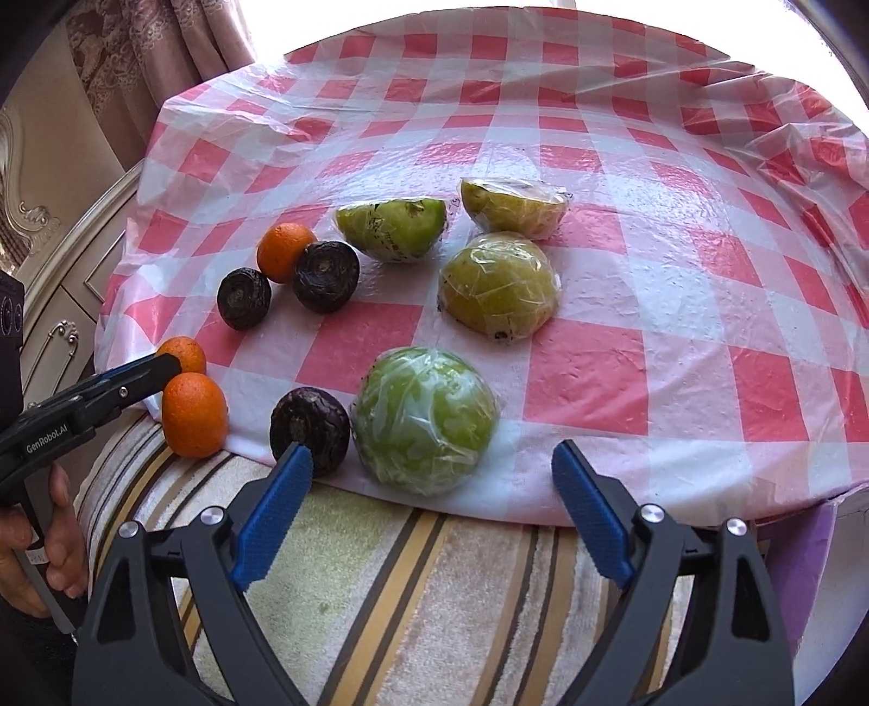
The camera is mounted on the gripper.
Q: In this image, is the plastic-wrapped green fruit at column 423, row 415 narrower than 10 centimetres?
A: Yes
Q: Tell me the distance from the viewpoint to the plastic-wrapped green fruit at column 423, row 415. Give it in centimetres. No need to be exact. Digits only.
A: 11
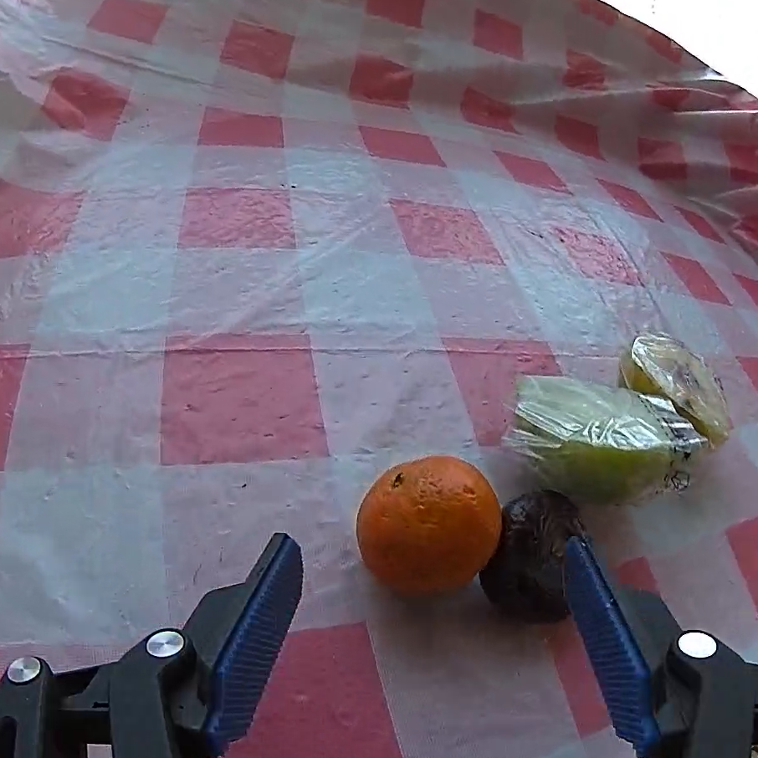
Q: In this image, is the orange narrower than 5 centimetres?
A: Yes
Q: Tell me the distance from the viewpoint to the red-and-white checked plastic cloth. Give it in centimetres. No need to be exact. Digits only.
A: 21
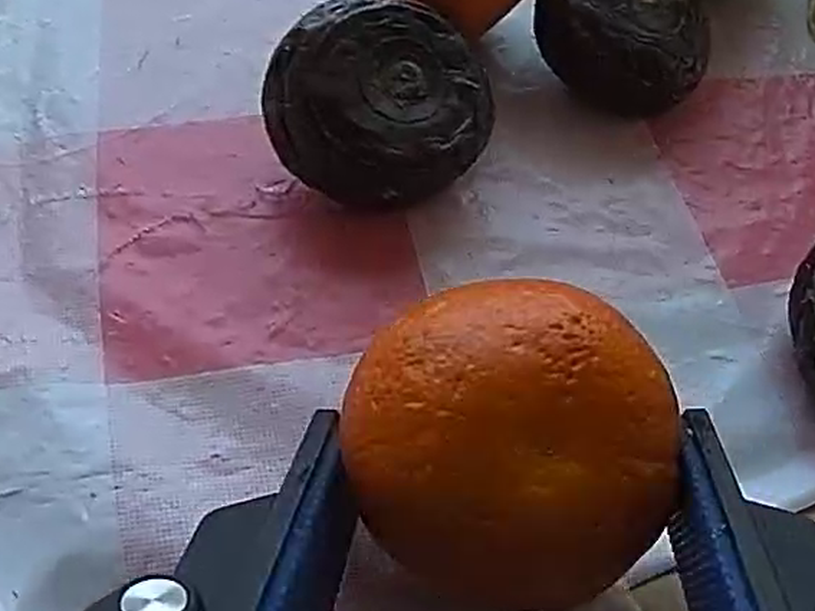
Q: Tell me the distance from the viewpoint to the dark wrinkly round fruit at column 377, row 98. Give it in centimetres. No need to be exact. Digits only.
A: 15
